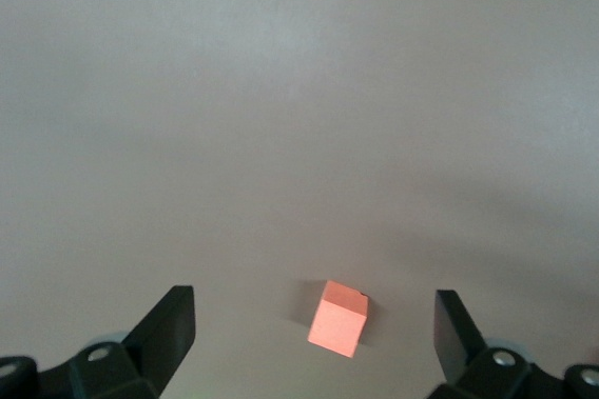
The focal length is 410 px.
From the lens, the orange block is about 52 centimeters away.
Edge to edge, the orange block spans 6 centimeters.
